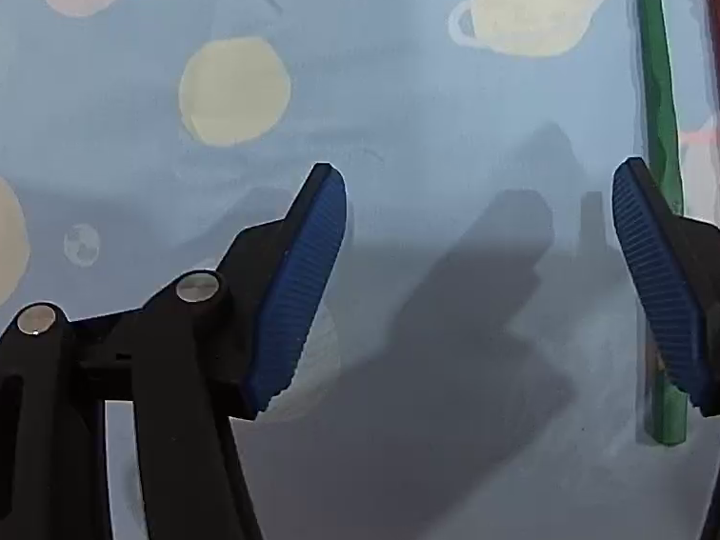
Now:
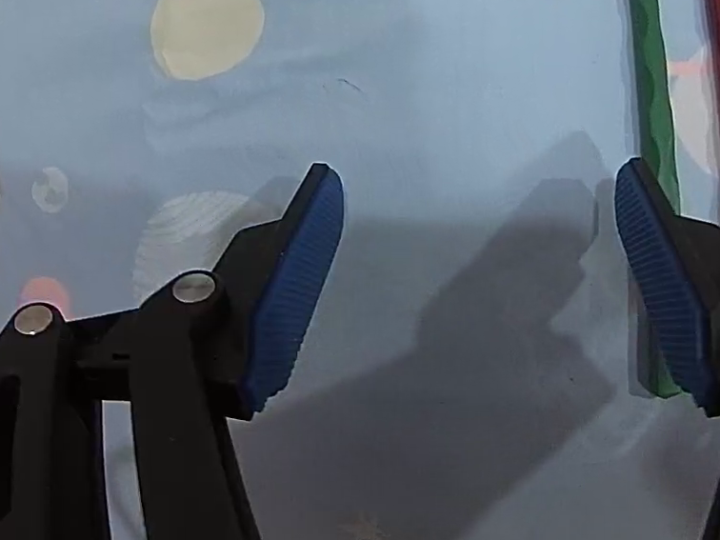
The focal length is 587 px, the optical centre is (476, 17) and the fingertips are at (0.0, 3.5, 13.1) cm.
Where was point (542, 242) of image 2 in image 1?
[552, 296]
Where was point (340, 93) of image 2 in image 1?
[365, 163]
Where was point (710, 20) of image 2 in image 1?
out of view
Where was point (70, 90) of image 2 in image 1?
[99, 149]
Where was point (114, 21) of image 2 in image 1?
[139, 82]
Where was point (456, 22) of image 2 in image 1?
[477, 94]
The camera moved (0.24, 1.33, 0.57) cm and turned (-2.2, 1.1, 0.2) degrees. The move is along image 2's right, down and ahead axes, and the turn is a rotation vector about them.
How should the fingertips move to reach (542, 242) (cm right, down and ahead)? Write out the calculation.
Match in image 1: (552, 296)
Lens distortion: too large to triangulate
Estimated depth ≈ 12.5 cm
Right of the camera ≈ 1.5 cm
Down from the camera ≈ 5.1 cm
From the fingertips = (right, down, depth) − fingertips = (1.5, 5.1, 12.5) − (0.0, 3.5, 13.1) = (1.5, 1.6, -0.6) cm
Is that point where the fingertips would close? maybe
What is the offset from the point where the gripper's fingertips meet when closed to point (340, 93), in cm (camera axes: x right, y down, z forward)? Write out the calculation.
Match in image 1: (365, 163)
Lens distortion: small
Without the rotation = (365, 163) rotated by (2.2, -1.1, -0.2) degrees = (355, 140)
Disparity in y = 140 − 93 = 47 px
Pixels from centre = 140 − 17 = 123 px
Depth = (focal length × move down − pixels from centre × move ahead) / disparity = (587 × 1.33 − 123 × 0.57) / 47 = (780.71 − 70.11) / 47 = 710.6 / 47 = 15.1 cm
Right of the camera = (x − centre x) × depth / focal length = (340 − 476) × 15.1 / 587 = -3.5 cm
Down from the camera = (y − centre y) × depth / focal length = (93 − 17) × 15.1 / 587 = 2.0 cm
From the fingertips = (right, down, depth) − fingertips = (-3.5, 2.0, 15.1) − (0.0, 3.5, 13.1) = (-3.5, -1.5, 2.0) cm
Is that point where the fingertips would close? no
